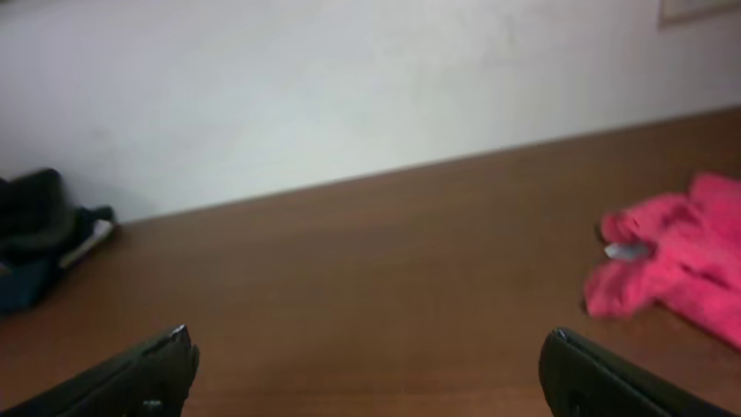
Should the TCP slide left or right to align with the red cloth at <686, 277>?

Right.

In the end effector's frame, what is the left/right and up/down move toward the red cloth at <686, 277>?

22.6 cm right, 8.4 cm down.

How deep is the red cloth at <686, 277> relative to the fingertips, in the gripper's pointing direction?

Approximately 15.0 cm.

